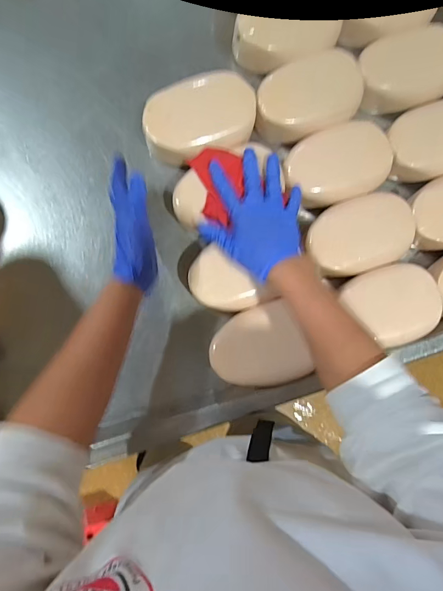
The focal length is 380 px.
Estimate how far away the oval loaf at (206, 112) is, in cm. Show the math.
Edges: (144, 136), (256, 96)
True span ≈ 16.1 cm
Span in pixels = √((256 − 144)² + (136 − 96)²) = 119 px
Depth = focal length × true span ÷ span in pixels = 380 × 16.1 ÷ 119 = 51.4 cm
